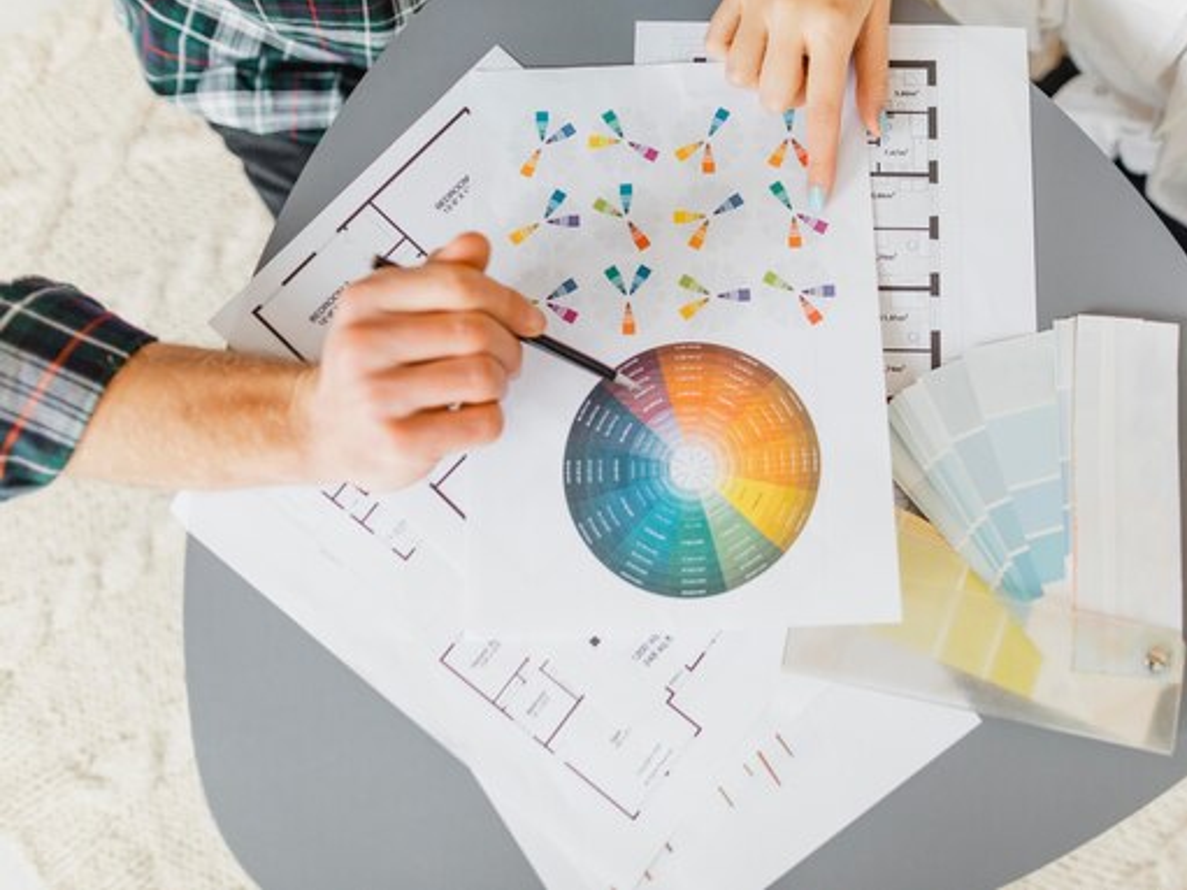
The camera's distance to the white paper near 763,342 comes out to 890 millimetres.
Based on the photo, the length of the pen is estimated at 148 millimetres.
The breadth of the pen is about 8 millimetres.
The pen is at a depth of 879 millimetres.
